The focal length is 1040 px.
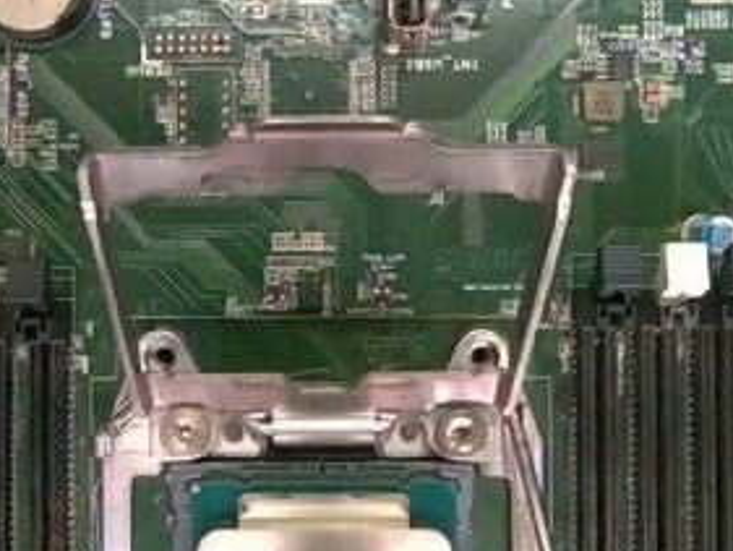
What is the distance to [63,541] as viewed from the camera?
0.175 meters

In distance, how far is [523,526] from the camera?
0.180m

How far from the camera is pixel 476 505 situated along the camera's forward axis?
0.178 meters

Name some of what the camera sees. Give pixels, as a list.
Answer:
- cpu cover [335, 163]

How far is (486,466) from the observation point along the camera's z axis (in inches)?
7.03

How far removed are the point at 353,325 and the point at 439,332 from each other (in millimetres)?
15

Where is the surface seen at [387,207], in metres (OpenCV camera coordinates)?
(0.003, -0.012, 0.178)

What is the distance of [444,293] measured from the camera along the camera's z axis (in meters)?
0.182

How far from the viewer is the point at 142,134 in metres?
0.175

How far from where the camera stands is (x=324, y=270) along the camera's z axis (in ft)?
0.593

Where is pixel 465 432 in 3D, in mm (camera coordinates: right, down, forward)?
(16, 26, 177)

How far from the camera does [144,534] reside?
17.5 centimetres

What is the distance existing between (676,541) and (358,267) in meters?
0.072

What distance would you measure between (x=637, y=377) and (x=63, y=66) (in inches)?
4.46

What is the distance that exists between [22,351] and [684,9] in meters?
0.130
